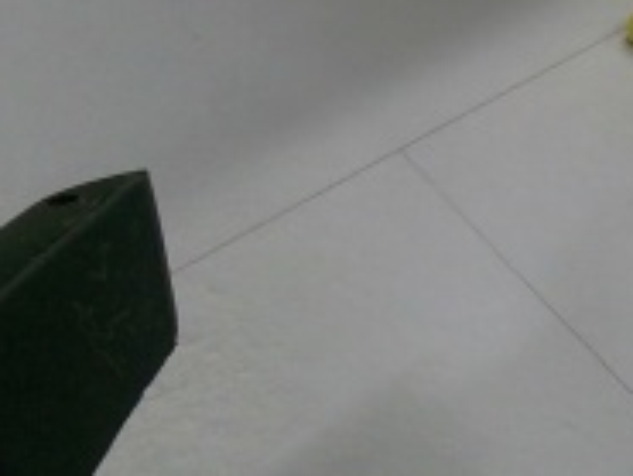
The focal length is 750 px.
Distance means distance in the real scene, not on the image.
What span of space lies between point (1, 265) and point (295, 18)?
5.71 inches

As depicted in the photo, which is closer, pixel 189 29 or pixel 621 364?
pixel 621 364

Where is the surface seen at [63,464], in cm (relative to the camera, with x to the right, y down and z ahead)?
(-2.4, 2.2, 7.6)

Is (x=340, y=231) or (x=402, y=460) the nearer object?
(x=402, y=460)

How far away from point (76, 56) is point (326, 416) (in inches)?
4.53

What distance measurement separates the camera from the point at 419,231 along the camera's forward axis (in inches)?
6.43

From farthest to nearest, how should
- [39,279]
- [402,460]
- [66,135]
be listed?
[66,135] > [402,460] > [39,279]

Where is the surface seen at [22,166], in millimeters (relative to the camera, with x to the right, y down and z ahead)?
(-64, -16, 180)

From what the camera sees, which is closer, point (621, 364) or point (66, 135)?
point (621, 364)

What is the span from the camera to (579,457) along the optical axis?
5.19 inches

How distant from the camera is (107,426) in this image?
8.3 centimetres

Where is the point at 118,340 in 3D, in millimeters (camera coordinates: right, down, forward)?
(-21, 11, 85)

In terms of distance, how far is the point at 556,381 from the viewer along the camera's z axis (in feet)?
0.46

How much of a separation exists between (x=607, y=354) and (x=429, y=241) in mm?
45

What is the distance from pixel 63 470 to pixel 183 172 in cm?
10.6

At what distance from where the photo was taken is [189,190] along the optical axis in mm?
173

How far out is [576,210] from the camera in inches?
6.46

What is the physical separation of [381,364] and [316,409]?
1.5 cm

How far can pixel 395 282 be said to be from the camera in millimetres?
156

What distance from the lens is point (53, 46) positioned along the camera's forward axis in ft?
0.66

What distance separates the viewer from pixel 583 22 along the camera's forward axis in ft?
0.66

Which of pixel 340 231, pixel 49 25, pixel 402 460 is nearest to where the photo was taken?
pixel 402 460

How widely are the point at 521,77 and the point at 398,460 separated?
4.18 inches
